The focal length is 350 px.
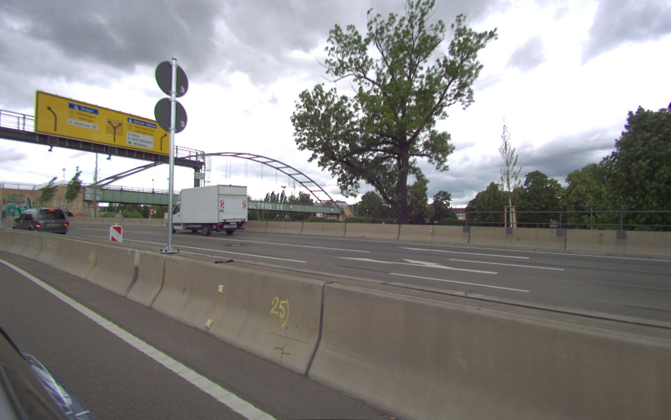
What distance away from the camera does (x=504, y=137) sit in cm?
2033

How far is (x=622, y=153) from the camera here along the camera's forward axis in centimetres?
1556

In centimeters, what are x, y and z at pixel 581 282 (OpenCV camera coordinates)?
(514, 147, 714)

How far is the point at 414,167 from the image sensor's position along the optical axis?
25.7m

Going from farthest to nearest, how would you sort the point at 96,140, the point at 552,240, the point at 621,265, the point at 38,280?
the point at 96,140 > the point at 552,240 > the point at 621,265 > the point at 38,280

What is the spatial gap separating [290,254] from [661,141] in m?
16.2

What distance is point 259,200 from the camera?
2162 cm

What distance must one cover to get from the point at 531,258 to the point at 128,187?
67.9 meters

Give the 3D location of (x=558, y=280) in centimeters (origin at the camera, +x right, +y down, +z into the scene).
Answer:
(487, 147, 744)

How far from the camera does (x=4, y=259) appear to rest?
1131cm

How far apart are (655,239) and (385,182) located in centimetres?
1582

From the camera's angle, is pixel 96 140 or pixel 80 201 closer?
pixel 96 140

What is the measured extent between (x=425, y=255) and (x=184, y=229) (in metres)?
17.4

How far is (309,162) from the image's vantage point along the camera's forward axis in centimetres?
2693

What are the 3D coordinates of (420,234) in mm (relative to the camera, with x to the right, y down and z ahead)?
(4277, 1194, 16606)

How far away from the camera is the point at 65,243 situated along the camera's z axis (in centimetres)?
952

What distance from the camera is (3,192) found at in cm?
4835

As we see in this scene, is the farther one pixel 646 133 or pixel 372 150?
pixel 372 150

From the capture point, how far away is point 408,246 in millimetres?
14296

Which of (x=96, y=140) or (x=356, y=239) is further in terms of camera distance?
(x=96, y=140)

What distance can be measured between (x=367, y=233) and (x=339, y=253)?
6.49 metres

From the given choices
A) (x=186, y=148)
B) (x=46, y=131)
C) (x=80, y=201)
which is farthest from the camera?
(x=80, y=201)

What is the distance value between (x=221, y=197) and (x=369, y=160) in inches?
448
